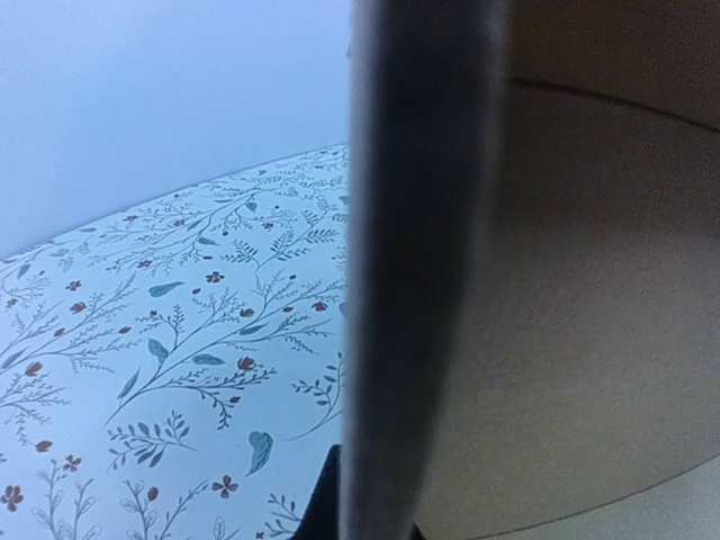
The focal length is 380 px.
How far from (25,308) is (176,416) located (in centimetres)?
20.9

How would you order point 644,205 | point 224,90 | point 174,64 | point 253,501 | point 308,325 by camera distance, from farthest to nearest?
point 224,90 → point 174,64 → point 308,325 → point 253,501 → point 644,205

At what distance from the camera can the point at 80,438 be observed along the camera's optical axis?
168mm

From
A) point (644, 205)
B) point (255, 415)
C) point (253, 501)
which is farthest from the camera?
point (255, 415)

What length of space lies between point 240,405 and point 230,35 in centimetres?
49.3

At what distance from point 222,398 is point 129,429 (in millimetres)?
60

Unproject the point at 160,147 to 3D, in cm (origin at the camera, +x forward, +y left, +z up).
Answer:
(45.2, 26.3, 15.6)

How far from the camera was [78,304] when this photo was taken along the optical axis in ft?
0.885

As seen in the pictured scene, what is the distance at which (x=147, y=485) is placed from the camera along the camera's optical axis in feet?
0.503

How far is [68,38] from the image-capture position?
295mm

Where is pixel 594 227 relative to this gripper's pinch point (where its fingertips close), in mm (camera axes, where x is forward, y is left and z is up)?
(-39, -38, 59)

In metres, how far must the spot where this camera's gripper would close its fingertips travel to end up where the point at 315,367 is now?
0.149

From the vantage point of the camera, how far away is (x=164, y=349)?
0.239 m

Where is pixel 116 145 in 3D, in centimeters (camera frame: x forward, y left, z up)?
(40.1, 30.0, 14.9)

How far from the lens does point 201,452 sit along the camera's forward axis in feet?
0.578

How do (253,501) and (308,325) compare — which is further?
(308,325)

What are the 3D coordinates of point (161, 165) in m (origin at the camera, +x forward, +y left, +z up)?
(0.463, 0.265, 0.134)

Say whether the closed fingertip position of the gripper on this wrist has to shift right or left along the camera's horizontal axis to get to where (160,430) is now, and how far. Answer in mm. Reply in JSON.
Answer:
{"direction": "left", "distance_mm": 111}

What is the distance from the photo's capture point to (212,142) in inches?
20.20

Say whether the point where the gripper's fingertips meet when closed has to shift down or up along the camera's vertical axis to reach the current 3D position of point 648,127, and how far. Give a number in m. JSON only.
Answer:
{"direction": "up", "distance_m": 0.074}

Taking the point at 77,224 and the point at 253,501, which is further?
the point at 77,224

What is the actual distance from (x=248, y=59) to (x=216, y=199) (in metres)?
0.227

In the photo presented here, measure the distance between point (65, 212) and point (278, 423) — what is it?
0.390 meters

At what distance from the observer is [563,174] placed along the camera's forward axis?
0.165ft

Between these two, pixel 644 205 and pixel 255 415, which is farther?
pixel 255 415

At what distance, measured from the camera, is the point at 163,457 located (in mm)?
170

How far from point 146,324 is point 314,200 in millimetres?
270
